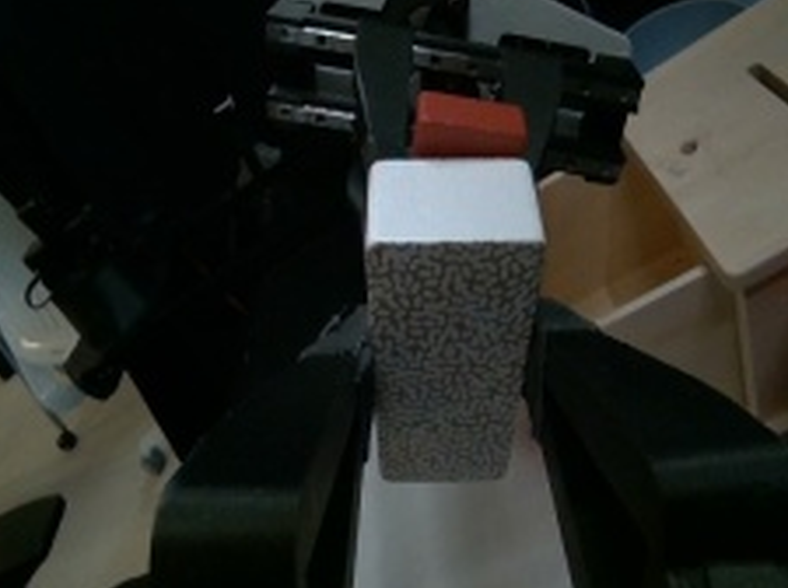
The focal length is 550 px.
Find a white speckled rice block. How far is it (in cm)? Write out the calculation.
Pixel: (453, 302)
Edge pixels: (372, 320), (530, 320)
Size in the image = 530 − 372 = 158 px
Physical size ≈ 3.4 cm
Depth = focal length × physical size ÷ size in the image = 550 × 3.4 ÷ 158 = 11.8 cm
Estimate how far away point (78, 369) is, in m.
0.696
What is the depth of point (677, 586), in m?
0.071
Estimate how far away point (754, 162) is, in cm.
28.2
